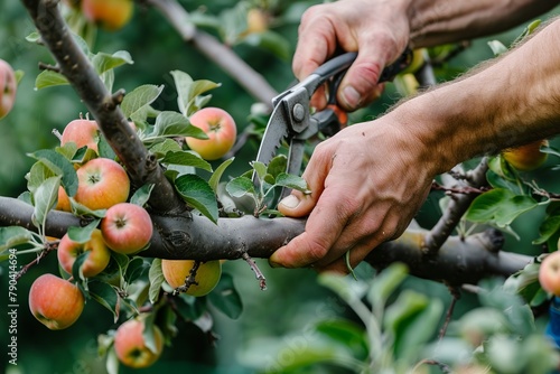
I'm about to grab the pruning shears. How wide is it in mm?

Around 52mm

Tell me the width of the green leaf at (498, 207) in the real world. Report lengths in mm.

Around 32mm

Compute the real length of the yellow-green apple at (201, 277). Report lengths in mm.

Around 43mm

